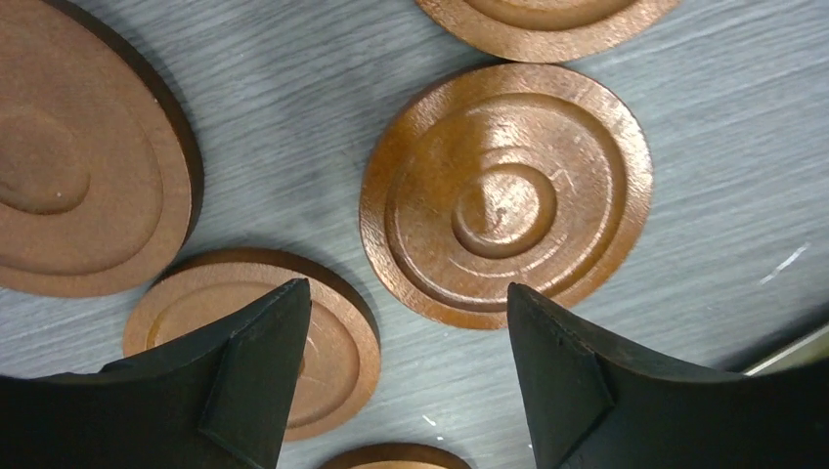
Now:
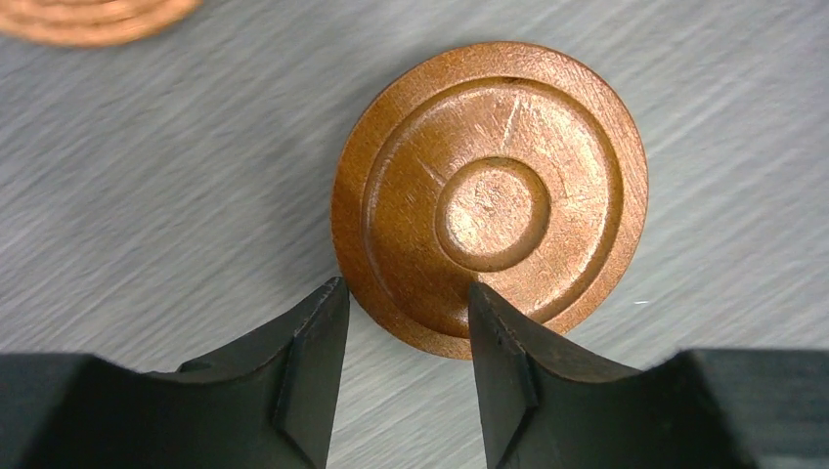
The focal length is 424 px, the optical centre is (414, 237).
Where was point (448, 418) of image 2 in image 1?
[806, 129]
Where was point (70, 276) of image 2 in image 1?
out of view
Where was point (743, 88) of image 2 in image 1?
out of view
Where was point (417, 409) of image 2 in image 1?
[789, 105]
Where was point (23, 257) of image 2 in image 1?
out of view
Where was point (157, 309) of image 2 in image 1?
out of view
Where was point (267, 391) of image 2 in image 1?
on the gripper
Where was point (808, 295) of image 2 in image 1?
out of view
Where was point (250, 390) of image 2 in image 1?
on the gripper
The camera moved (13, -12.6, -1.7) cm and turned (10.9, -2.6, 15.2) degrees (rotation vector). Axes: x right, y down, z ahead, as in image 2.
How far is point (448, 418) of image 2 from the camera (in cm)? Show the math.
Same point in image 1: (806, 129)
Lens distortion: small
Without the rotation = (806, 129) rotated by (-10.9, 2.6, -15.2) degrees = (789, 109)
Disparity in x = 789 - 448 = 341 px
Pixels from centre = 789 - 414 = 375 px
Depth = (focal length * move right - pixels from centre * move ahead) / disparity = (424 * 13 - 375 * (-1.7)) / 341 = (5512 - (-637.5)) / 341 = 6149.5 / 341 = 18.0 cm
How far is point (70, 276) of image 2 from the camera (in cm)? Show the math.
Same point in image 1: out of view, so can't triangulate
Depth by eye ~ 13.9 cm
